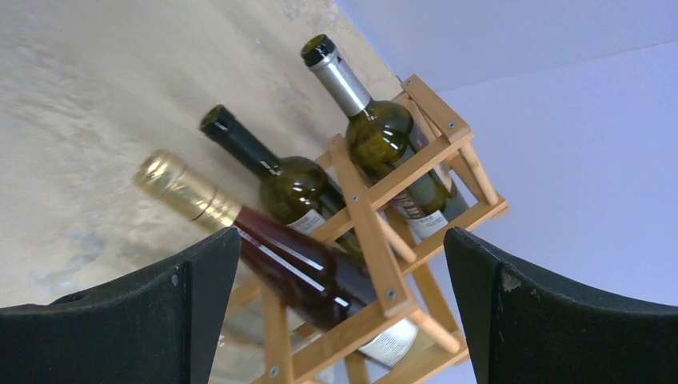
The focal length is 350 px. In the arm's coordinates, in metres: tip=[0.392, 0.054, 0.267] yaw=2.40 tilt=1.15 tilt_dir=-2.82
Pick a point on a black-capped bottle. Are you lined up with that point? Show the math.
Black-capped bottle: pixel (284, 185)
Spot straight below the gripper: (141, 218)
Offset right in the image ≈ 0.093 m
Offset up in the image ≈ 0.031 m
Image right, in the arm's axes = (cos(yaw), sin(yaw)) = (cos(2.40), sin(2.40)) = (-0.737, 0.675)
Image up, in the arm's axes = (-sin(yaw), cos(yaw)) = (-0.675, -0.737)
Move = offset right · image right + offset up · image up = 0.093 · (-0.737, 0.675) + 0.031 · (-0.675, -0.737) = (-0.089, 0.040) m
Goal = tip + move = (0.392, 0.054) + (-0.089, 0.040) = (0.303, 0.094) m
Distance to move = √((-0.089)² + 0.040²) = 0.098 m
Lined up (within 0.02 m)? 0.098 ≥ 0.02, so no
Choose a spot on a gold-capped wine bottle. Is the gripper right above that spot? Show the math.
Gold-capped wine bottle: pixel (271, 253)
Spot straight below the gripper: (141, 218)
Offset right in the image ≈ 0.040 m
Offset up in the image ≈ -0.023 m
Image right, in the arm's axes = (cos(yaw), sin(yaw)) = (cos(2.40), sin(2.40)) = (-0.737, 0.675)
Image up, in the arm's axes = (-sin(yaw), cos(yaw)) = (-0.675, -0.737)
Move = offset right · image right + offset up · image up = 0.040 · (-0.737, 0.675) + (-0.023) · (-0.675, -0.737) = (-0.014, 0.044) m
Goal = tip + move = (0.392, 0.054) + (-0.014, 0.044) = (0.378, 0.098) m
Distance to move = √((-0.014)² + 0.044²) = 0.046 m
Lined up (within 0.02 m)? 0.046 ≥ 0.02, so no
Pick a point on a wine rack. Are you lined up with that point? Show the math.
Wine rack: pixel (364, 208)
Spot straight below the gripper: (141, 218)
Offset right in the image ≈ 0.121 m
Offset up in the image ≈ 0.009 m
Image right, in the arm's axes = (cos(yaw), sin(yaw)) = (cos(2.40), sin(2.40)) = (-0.737, 0.675)
Image up, in the arm's axes = (-sin(yaw), cos(yaw)) = (-0.675, -0.737)
Move = offset right · image right + offset up · image up = 0.121 · (-0.737, 0.675) + 0.009 · (-0.675, -0.737) = (-0.095, 0.075) m
Goal = tip + move = (0.392, 0.054) + (-0.095, 0.075) = (0.297, 0.129) m
Distance to move = √((-0.095)² + 0.075²) = 0.121 m
Lined up (within 0.02 m)? 0.121 ≥ 0.02, so no
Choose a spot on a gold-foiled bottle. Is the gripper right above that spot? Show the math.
Gold-foiled bottle: pixel (296, 268)
Spot straight below the gripper: (141, 218)
Offset right in the image ≈ 0.059 m
Offset up in the image ≈ -0.035 m
Image right, in the arm's axes = (cos(yaw), sin(yaw)) = (cos(2.40), sin(2.40)) = (-0.737, 0.675)
Image up, in the arm's axes = (-sin(yaw), cos(yaw)) = (-0.675, -0.737)
Move = offset right · image right + offset up · image up = 0.059 · (-0.737, 0.675) + (-0.035) · (-0.675, -0.737) = (-0.020, 0.066) m
Goal = tip + move = (0.392, 0.054) + (-0.020, 0.066) = (0.372, 0.120) m
Distance to move = √((-0.020)² + 0.066²) = 0.069 m
Lined up (within 0.02 m)? 0.069 ≥ 0.02, so no
